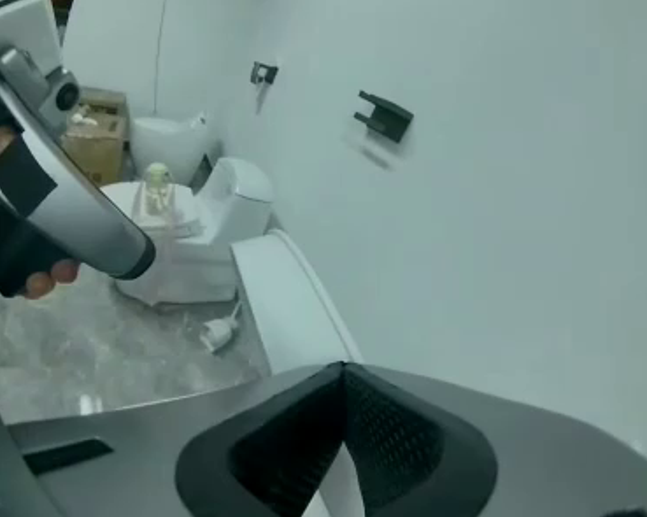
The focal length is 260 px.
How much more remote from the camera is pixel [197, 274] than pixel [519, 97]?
Depth difference is 70.3 centimeters.
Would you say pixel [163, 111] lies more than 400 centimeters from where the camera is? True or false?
false
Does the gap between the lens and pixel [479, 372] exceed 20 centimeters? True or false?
true
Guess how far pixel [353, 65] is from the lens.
I'd estimate 87.3 centimeters.
